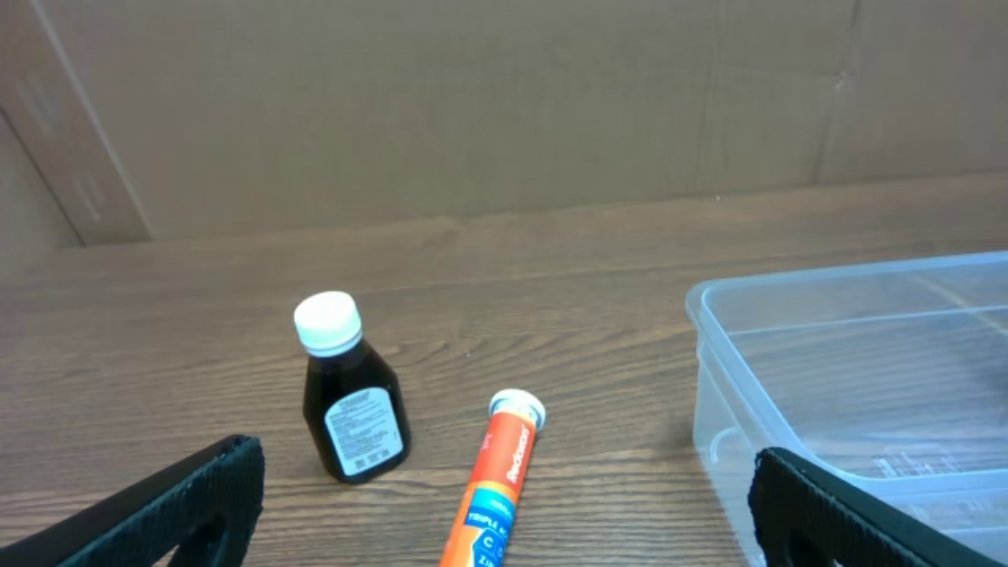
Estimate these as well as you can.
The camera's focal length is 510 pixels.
### If you cut the photo vertically between the orange tube near (484, 520) and the white cap near (326, 317), would the white cap near (326, 317) be on the left-hand piece?
Yes

### Suppose the image were accidentally flipped horizontally. Would the white cap near (326, 317) then show up to the left or right of the orange tube near (484, 520)?
Right

### If a horizontal line swept down the image from its top edge, which would it touch first, the white cap near (326, 317) or the dark bottle near (355, 410)?
The white cap

